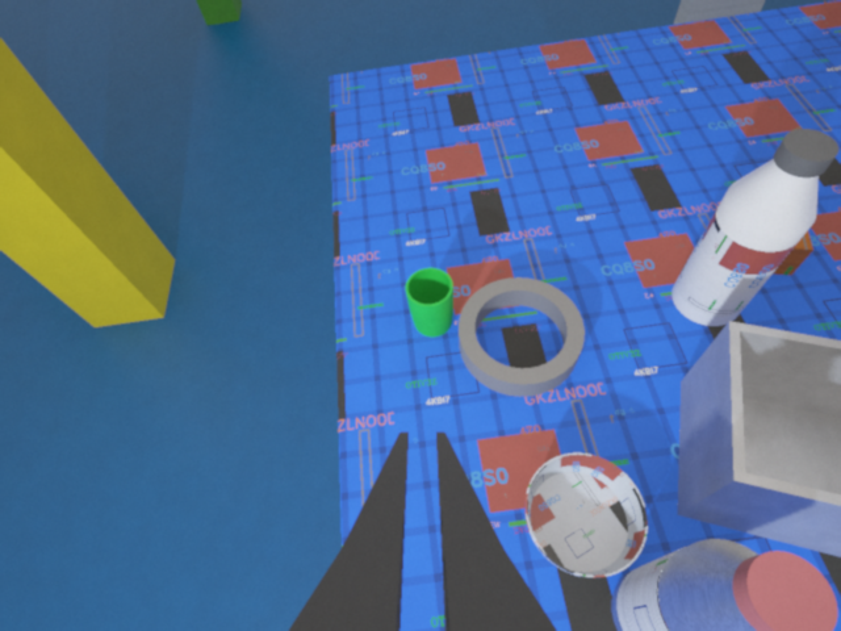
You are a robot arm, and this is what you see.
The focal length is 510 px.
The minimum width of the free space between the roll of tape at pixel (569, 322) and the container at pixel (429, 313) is 8 mm.
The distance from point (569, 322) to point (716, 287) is 114 mm.
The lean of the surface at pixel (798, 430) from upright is 90°.
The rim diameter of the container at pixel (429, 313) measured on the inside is 35 mm.
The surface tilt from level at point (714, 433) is 90°.
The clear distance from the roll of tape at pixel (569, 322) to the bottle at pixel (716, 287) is 92 mm.
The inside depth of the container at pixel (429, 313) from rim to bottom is 51 mm.
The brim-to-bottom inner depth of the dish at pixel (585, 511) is 27 mm.
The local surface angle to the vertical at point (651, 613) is 0°.
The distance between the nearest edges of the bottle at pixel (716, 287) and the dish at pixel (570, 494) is 165 mm.
